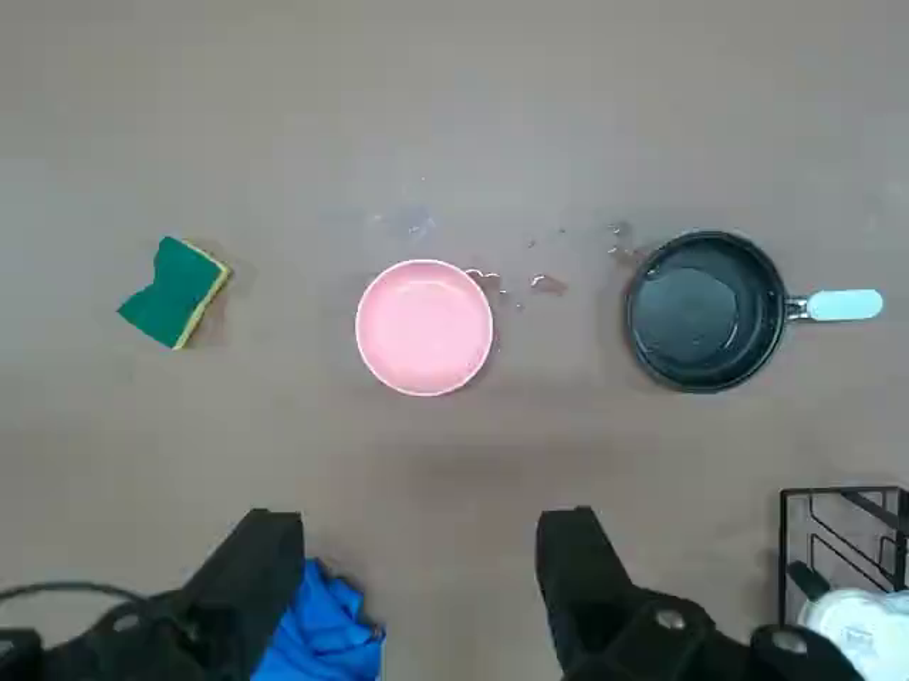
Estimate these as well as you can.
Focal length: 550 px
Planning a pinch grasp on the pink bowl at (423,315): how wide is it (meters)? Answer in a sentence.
The estimated width of the pink bowl at (423,315) is 0.137 m.
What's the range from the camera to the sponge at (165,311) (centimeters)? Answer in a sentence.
The camera is separated from the sponge at (165,311) by 57.7 cm.
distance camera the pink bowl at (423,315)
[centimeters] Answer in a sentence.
The pink bowl at (423,315) lies at roughly 58.1 cm from the camera.
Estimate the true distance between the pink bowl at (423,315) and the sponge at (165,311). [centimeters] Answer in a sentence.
The sponge at (165,311) lies at a distance from the pink bowl at (423,315) of about 27.3 cm.
